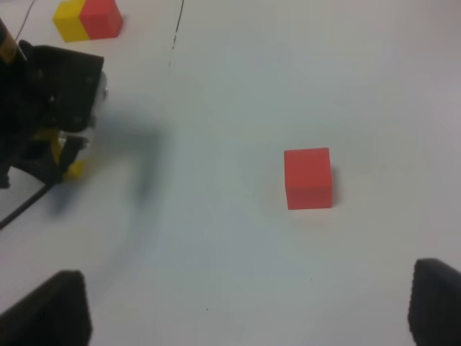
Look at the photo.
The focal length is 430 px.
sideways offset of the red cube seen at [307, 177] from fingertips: right by 5.8 centimeters
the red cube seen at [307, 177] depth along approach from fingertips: 21.4 centimeters
